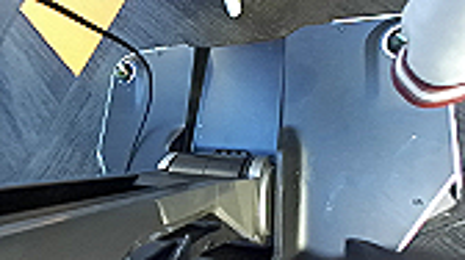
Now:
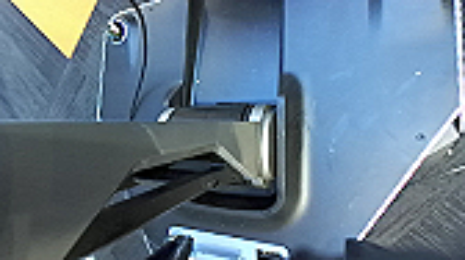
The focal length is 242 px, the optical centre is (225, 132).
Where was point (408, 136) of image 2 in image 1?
[405, 199]
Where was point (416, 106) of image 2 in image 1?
[412, 170]
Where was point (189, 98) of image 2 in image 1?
[190, 141]
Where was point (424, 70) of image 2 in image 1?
[420, 135]
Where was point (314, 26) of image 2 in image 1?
[313, 84]
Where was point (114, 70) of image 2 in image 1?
[119, 108]
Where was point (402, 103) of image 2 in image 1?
[399, 166]
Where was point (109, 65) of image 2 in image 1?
[115, 100]
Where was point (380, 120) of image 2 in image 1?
[377, 181]
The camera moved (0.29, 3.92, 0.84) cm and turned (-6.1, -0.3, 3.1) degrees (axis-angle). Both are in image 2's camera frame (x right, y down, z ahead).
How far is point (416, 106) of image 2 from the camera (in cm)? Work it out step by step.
In image 1: (412, 170)
Lens distortion: small
Corrected for the turn = (412, 170) rotated by (6.1, 0.3, -3.1) degrees = (413, 134)
Parallax in y = 134 - 106 = 28 px
Pixels from centre = 134 - 132 = 2 px
Depth = (focal length * move down - pixels from centre * move ahead) / parallax = (242 * 3.92 - 2 * 0.84) / 28 = (948.64 - 1.68) / 28 = 946.96 / 28 = 33.8 cm
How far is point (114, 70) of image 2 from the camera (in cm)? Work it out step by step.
In image 1: (119, 108)
Lens distortion: small
Corrected for the turn = (119, 108) rotated by (6.1, 0.3, -3.1) degrees = (117, 88)
Parallax in y = 88 - 70 = 18 px
Pixels from centre = 88 - 132 = -44 px
Depth = (focal length * move down - pixels from centre * move ahead) / parallax = (242 * 3.92 - (-44) * 0.84) / 18 = (948.64 - (-36.96)) / 18 = 985.6 / 18 = 54.8 cm
